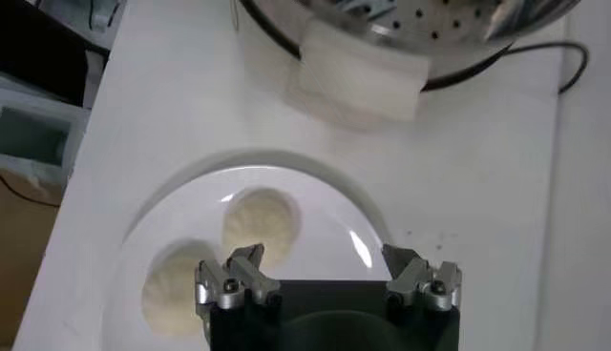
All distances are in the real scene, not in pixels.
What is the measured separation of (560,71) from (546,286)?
12.10 inches

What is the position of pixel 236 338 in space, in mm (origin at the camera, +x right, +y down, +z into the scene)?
(-30, 65, 126)

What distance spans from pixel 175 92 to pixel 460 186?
1.251 ft

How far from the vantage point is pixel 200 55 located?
38.5 centimetres

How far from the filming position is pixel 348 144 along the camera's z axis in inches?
15.61

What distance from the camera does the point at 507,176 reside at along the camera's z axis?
0.422 meters

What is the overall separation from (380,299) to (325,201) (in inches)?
8.52

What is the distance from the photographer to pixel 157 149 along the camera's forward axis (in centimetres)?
36.5

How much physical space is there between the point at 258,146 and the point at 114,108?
17.3 cm

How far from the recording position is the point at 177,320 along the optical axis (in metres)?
0.335

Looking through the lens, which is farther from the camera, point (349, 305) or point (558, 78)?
point (558, 78)

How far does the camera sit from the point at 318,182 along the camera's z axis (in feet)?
1.168

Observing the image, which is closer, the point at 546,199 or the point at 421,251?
the point at 421,251

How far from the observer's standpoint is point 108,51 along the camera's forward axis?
2.756ft

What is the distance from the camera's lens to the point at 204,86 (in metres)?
0.381

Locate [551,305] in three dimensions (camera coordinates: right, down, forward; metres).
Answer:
(0.310, 0.165, 0.396)

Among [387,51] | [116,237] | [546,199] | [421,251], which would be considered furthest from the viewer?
[546,199]

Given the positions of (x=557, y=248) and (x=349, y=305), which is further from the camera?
(x=557, y=248)

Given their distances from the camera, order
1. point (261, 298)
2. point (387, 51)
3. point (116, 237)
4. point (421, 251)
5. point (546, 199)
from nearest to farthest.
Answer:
point (261, 298) → point (387, 51) → point (116, 237) → point (421, 251) → point (546, 199)

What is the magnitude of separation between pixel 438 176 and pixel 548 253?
0.598 ft

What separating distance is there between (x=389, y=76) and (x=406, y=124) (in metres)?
0.227

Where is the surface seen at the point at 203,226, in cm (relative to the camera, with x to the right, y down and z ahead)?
(-11.9, 5.6, 35.3)

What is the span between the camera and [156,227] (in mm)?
336
